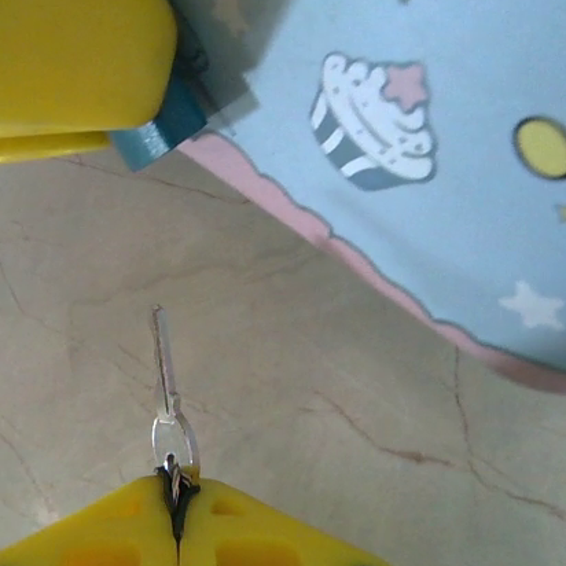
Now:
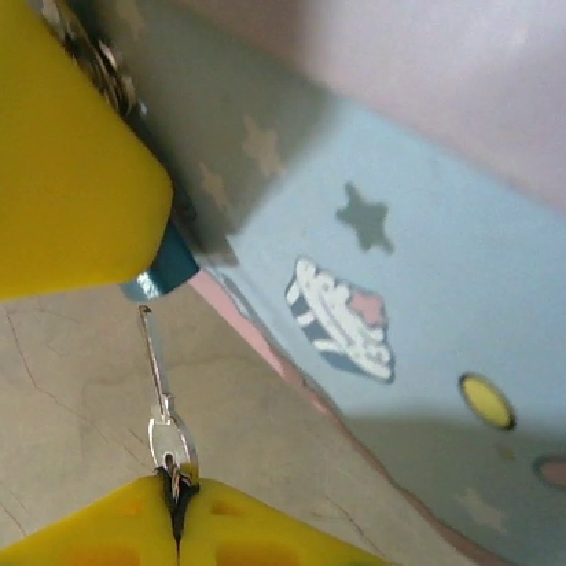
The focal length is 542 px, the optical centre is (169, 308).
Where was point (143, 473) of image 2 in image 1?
[133, 386]
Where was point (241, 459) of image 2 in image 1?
[230, 363]
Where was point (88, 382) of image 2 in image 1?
[75, 303]
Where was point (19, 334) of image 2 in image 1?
[5, 263]
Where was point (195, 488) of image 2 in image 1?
on the gripper
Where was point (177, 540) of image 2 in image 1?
on the gripper
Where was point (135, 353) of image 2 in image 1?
[121, 271]
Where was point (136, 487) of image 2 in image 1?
on the gripper
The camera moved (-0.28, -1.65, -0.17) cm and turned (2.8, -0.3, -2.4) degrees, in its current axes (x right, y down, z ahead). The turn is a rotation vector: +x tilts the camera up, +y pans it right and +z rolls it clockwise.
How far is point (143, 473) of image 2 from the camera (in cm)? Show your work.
Match in image 1: (133, 386)
Lens distortion: small
Without the rotation = (133, 386) rotated by (-2.8, 0.3, 2.4) degrees = (132, 412)
Shift in y = 412 − 473 = -61 px
Pixels from centre = 412 − 308 = 104 px
Depth = (focal length × move down − pixels from centre × move ahead) / shift = (542 × (-1.65) − 104 × (-0.17)) / (-61) = (-894.3 − (-17.68)) / (-61) = -876.62 / (-61) = 14.4 cm
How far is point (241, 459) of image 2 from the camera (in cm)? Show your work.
Match in image 1: (230, 363)
Lens distortion: small
Without the rotation = (230, 363) rotated by (-2.8, 0.3, 2.4) degrees = (230, 393)
Shift in y = 393 − 459 = -66 px
Pixels from centre = 393 − 308 = 85 px
Depth = (focal length × move down − pixels from centre × move ahead) / shift = (542 × (-1.65) − 85 × (-0.17)) / (-66) = (-894.3 − (-14.45)) / (-66) = -879.85 / (-66) = 13.3 cm
